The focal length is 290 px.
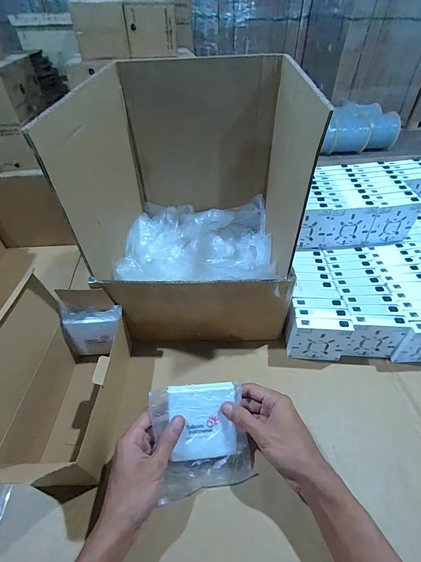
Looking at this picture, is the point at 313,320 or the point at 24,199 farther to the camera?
the point at 24,199

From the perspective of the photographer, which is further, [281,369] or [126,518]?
[281,369]

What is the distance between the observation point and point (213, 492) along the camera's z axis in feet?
1.180

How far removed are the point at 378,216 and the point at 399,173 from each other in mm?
156

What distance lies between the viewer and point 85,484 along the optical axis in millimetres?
367

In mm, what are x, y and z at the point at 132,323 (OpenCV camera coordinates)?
(-130, 70, 477)

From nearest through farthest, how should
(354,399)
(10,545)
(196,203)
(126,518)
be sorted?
(126,518) → (10,545) → (354,399) → (196,203)

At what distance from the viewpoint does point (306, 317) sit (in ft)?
1.497

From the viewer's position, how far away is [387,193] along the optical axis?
21.70 inches

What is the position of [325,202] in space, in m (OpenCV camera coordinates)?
(0.209, -0.143, 0.525)

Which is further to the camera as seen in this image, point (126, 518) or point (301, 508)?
point (301, 508)

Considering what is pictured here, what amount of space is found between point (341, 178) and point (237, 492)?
58.1 centimetres

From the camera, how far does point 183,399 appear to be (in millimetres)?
363

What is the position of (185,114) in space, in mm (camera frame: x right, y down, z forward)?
(-47, -313, 542)

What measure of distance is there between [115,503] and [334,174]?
65.7 cm

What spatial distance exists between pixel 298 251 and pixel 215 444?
0.371 meters

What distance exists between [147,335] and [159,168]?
0.346 m

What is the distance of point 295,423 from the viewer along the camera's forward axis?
0.335m

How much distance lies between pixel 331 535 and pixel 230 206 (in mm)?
569

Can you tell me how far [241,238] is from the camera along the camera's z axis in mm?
682

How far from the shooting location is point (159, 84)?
19.76 inches

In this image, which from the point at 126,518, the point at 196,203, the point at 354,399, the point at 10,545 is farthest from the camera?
the point at 196,203

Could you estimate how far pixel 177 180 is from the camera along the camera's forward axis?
0.623 m
